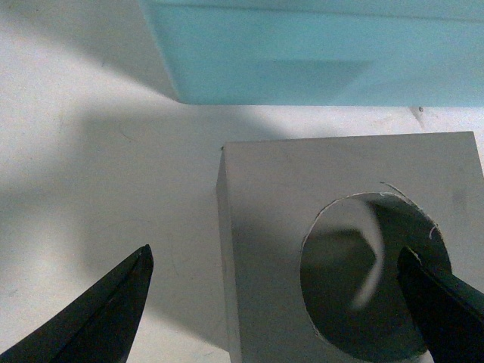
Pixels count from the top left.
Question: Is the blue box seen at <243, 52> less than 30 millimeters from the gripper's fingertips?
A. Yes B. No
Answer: B.

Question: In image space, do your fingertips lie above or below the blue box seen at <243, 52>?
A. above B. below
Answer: B.

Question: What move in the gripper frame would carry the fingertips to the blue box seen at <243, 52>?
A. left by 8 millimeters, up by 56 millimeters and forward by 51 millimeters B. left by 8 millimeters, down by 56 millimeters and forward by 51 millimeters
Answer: A.

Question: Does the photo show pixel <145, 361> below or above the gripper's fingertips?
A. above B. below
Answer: B.

